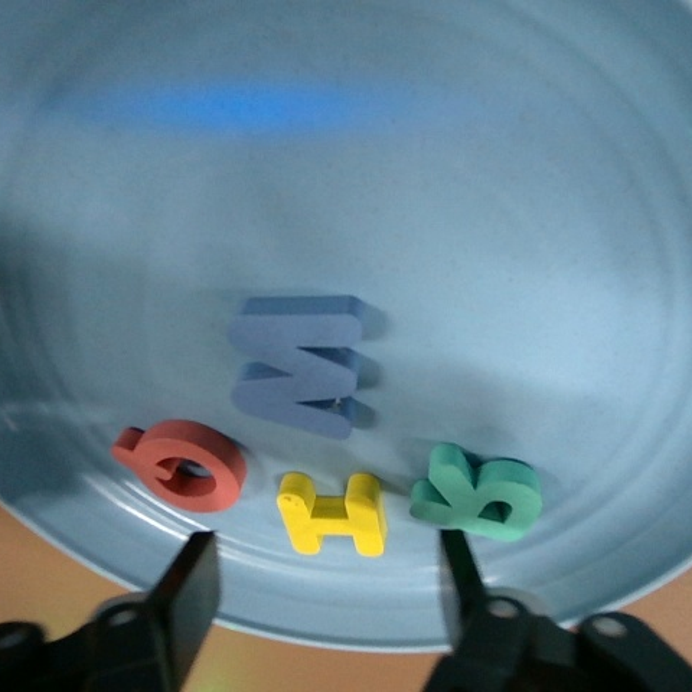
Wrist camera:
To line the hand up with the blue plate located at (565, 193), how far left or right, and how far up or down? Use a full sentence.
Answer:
In the wrist camera view, aligning the jaws with the blue plate takes a move of 1.9 inches to the right and 3.8 inches up.
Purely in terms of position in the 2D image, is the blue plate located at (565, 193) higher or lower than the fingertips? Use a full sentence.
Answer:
In the 2D image, the blue plate located at (565, 193) appears higher than the fingertips.
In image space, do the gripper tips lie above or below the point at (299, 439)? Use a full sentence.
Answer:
The gripper tips appear below the point at (299, 439) in the picture.
